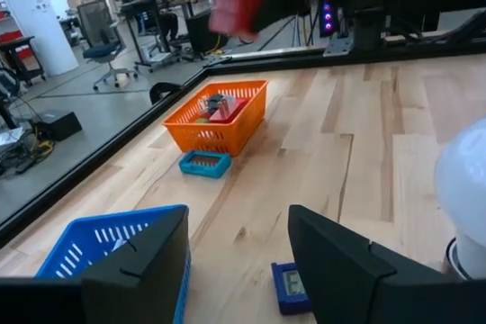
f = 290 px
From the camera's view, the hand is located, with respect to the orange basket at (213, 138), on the right.
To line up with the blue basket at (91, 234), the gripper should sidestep left.
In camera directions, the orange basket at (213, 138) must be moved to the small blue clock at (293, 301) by 5.5 cm to the right, 12.9 cm down and 18.6 cm back.
